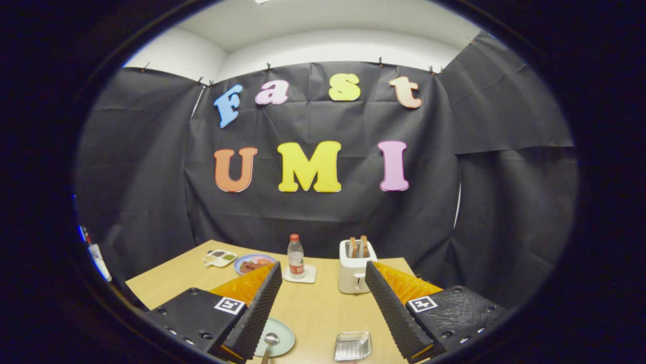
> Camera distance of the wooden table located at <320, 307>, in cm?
39.4
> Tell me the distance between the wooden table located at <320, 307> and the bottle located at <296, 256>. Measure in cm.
23.2
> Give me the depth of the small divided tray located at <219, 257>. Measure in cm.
64.2
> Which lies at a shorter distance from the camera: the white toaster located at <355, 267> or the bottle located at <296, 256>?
white toaster
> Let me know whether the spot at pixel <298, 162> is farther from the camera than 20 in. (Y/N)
Y
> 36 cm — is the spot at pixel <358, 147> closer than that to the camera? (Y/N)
N
